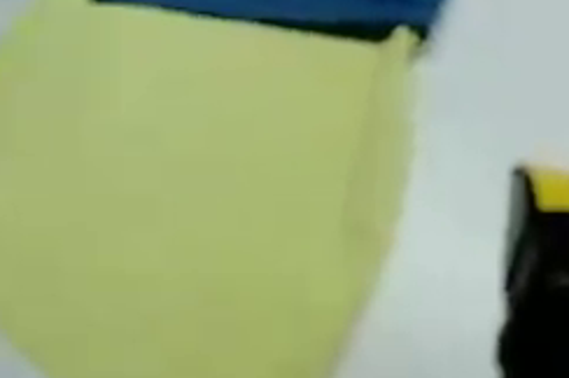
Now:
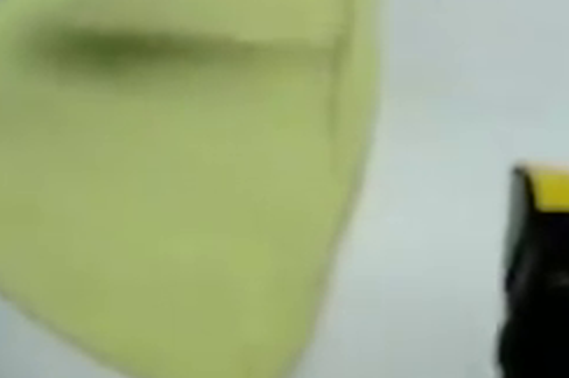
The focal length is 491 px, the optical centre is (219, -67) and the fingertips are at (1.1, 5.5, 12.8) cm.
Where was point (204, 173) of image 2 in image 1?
[219, 237]
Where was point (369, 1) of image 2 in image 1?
[406, 73]
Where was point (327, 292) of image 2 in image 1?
[343, 366]
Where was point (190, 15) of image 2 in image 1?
[217, 65]
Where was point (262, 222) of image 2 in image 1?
[277, 293]
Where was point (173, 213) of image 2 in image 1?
[184, 275]
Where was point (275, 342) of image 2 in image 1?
out of view
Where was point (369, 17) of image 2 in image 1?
[405, 90]
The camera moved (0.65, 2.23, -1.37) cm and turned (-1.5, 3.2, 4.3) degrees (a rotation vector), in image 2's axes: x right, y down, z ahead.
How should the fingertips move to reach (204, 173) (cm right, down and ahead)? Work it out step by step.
Same point in image 1: (219, 237)
Lens distortion: too large to triangulate
Depth by eye ≈ 20.8 cm
Right of the camera ≈ -0.7 cm
Down from the camera ≈ 11.1 cm
Offset = (right, down, depth) - fingertips = (-0.7, 11.1, 20.8) - (1.1, 5.5, 12.8) = (-1.8, 5.6, 8.0) cm
Between the fingers? no
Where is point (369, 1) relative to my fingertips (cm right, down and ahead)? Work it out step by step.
Same point in image 1: (406, 73)
Lens distortion: too large to triangulate
Depth by eye ≈ 25.7 cm
Right of the camera ≈ 8.2 cm
Down from the camera ≈ 3.7 cm
Offset = (right, down, depth) - fingertips = (8.2, 3.7, 25.7) - (1.1, 5.5, 12.8) = (7.1, -1.8, 12.9) cm
Between the fingers? no
